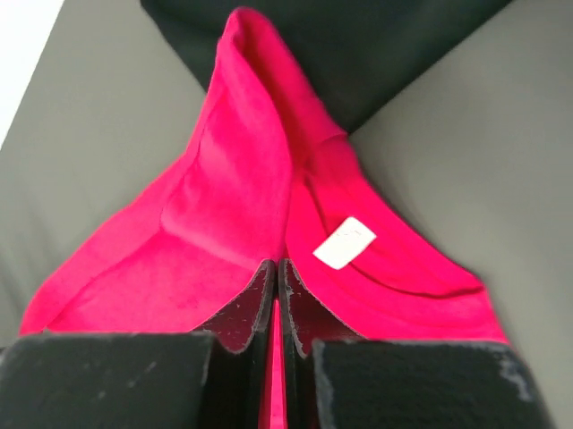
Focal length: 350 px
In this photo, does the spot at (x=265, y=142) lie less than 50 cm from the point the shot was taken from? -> Yes
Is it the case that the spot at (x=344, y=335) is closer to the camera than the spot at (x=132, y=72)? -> Yes
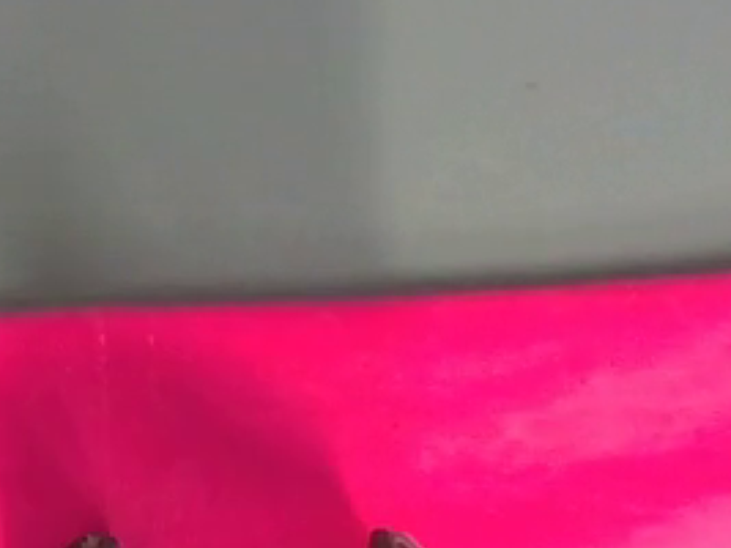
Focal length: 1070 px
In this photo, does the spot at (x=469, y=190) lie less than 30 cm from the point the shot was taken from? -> Yes
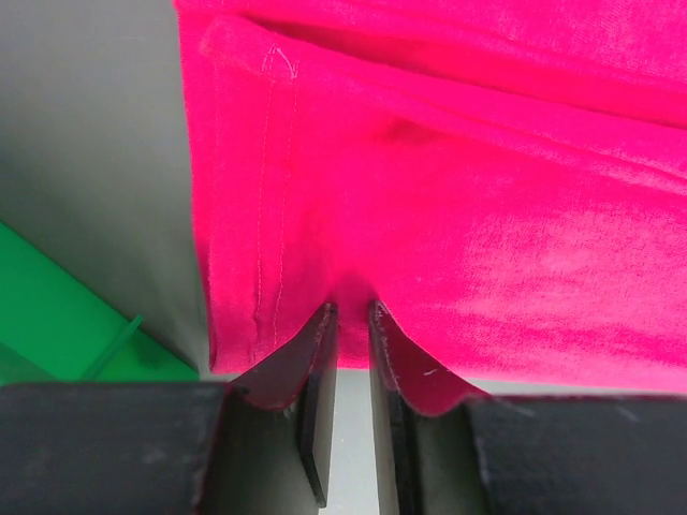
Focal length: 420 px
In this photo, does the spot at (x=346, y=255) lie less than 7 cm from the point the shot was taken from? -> No
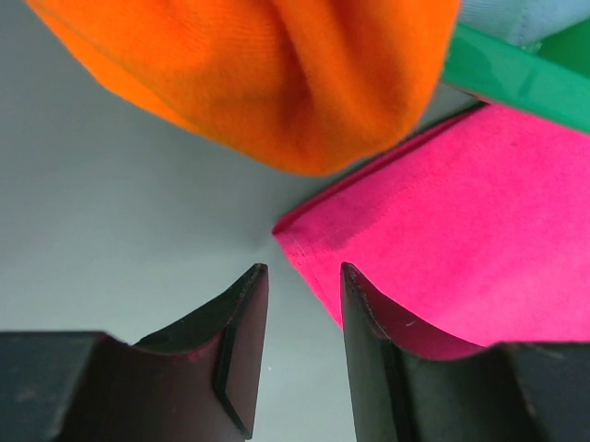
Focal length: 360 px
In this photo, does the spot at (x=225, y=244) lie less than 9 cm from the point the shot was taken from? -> No
